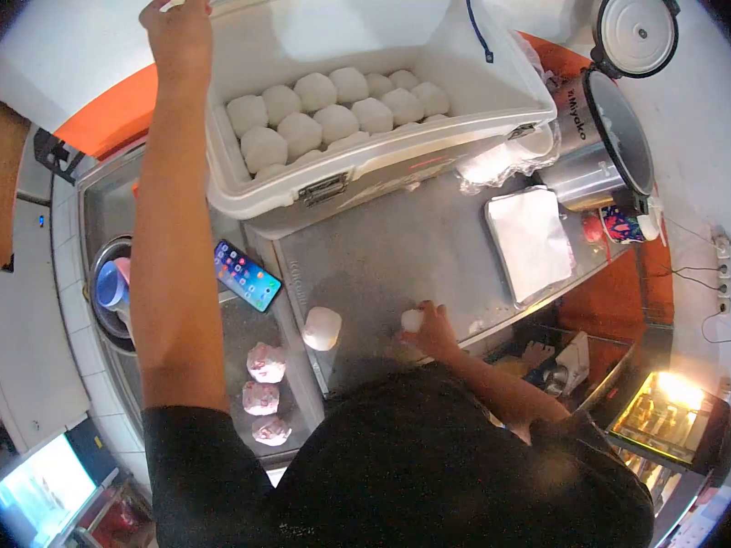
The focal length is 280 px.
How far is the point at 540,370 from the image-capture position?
1.08 m

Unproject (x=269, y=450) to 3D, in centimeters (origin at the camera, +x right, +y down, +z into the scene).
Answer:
(-23.8, 43.7, 56.5)

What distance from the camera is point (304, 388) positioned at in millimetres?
573

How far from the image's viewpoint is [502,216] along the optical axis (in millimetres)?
644

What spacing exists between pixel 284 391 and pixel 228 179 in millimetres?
489

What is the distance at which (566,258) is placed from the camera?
67.9 centimetres

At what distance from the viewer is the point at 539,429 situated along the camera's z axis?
1.035 ft

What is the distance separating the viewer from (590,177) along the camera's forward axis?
591mm

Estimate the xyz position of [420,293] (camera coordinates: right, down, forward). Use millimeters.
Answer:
(122, 45, 621)

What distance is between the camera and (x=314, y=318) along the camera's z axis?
535 millimetres

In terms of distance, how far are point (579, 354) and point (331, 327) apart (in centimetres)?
124.0

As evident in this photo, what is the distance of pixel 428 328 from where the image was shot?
563 millimetres

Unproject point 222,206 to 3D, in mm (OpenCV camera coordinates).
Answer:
(-121, -58, 211)

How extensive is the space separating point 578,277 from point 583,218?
22.2 centimetres

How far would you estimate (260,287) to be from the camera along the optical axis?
532 millimetres
